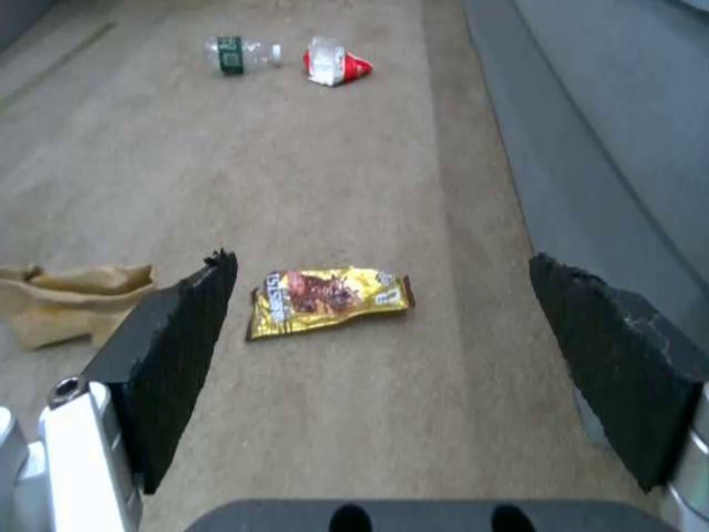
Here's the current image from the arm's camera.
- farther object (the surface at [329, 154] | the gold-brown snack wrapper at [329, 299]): The surface at [329, 154]
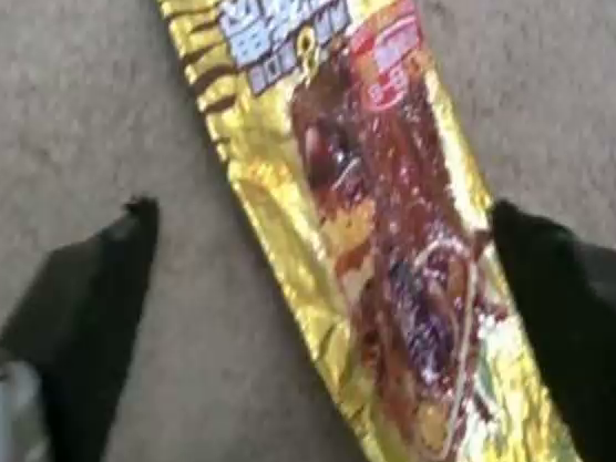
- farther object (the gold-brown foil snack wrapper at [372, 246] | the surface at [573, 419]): The gold-brown foil snack wrapper at [372, 246]
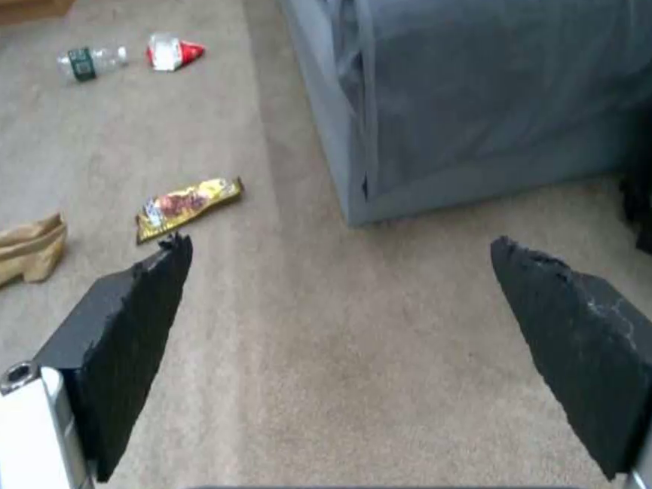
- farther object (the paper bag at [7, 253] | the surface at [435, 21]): The paper bag at [7, 253]
